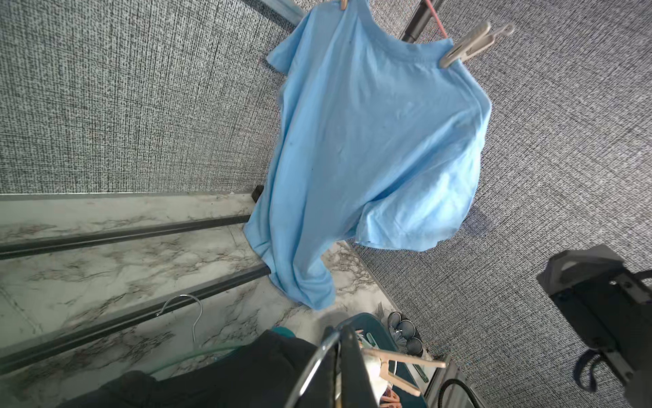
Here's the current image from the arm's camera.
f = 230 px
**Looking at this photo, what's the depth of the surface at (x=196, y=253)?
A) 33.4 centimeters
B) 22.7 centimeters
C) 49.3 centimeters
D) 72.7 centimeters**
C)

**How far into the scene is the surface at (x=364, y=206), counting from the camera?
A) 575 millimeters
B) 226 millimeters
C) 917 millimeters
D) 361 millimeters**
D)

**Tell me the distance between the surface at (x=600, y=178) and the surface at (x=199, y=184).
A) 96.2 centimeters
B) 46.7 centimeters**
A)

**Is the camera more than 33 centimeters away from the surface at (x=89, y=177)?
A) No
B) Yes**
B)

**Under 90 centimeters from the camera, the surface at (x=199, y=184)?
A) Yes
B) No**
A)

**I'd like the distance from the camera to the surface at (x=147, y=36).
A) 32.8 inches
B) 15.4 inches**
B)

